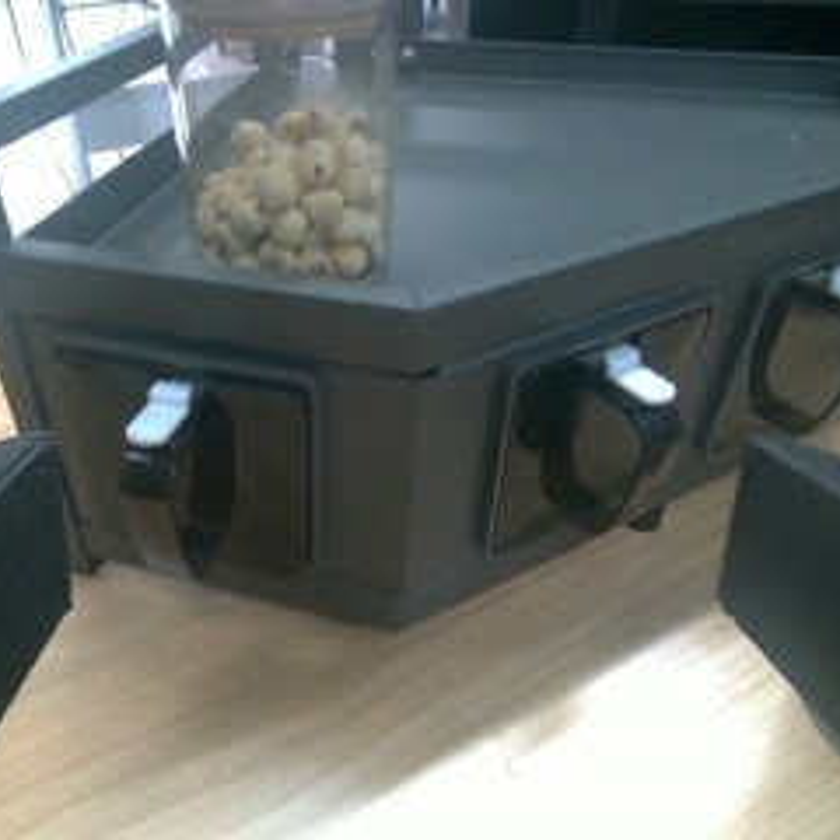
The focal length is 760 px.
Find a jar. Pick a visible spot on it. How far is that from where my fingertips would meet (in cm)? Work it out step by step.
Where the fingertips would meet: at (393, 471), depth ≈ 11.4 cm
Jar: at (281, 61), depth ≈ 17.7 cm
Forward = object depth − fingertip depth = 17.7 − 11.4 = 6.3 cm
Right of the fingertips ≈ -2.1 cm
Down from the fingertips ≈ -9.2 cm
Distance = √(forward² + right² + down²) = √(6.3² + (-2.1)² + (-9.2)²) = 11.3 cm
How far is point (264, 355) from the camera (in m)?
0.19
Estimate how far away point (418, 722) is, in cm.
21.4
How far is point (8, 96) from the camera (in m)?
0.19
